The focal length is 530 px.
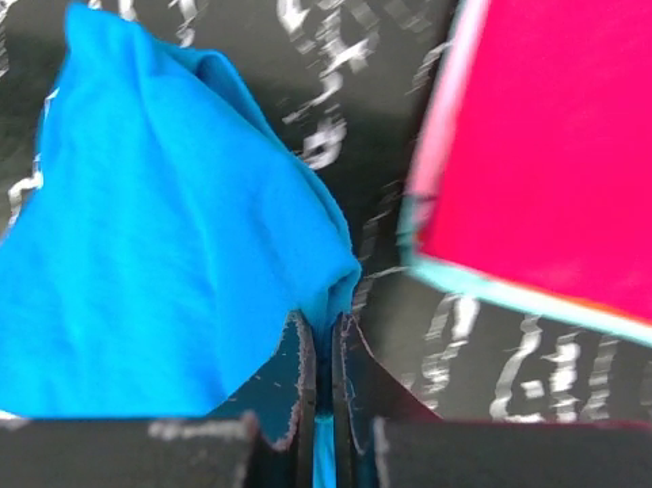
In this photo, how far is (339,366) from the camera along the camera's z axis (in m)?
0.102

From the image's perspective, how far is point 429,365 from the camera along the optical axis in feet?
1.015

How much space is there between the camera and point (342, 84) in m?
0.291

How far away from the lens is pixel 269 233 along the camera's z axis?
164mm

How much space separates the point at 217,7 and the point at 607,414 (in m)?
0.331

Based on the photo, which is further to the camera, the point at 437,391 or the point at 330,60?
the point at 437,391

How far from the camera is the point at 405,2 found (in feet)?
0.956

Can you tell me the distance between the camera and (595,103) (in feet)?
0.821

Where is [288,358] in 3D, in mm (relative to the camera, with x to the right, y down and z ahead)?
(-8, 23, 106)

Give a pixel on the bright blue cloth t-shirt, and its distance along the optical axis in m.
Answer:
(149, 236), 0.243 m

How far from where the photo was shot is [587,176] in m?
0.250

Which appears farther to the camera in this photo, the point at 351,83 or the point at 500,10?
the point at 351,83

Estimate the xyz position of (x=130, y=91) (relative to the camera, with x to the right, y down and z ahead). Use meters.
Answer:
(-0.087, -0.068, 0.237)

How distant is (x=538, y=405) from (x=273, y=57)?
25.6cm

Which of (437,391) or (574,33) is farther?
(437,391)

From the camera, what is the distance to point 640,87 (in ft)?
0.824

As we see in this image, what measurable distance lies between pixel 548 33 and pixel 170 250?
203 millimetres

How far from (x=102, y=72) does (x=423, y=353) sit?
0.223 metres
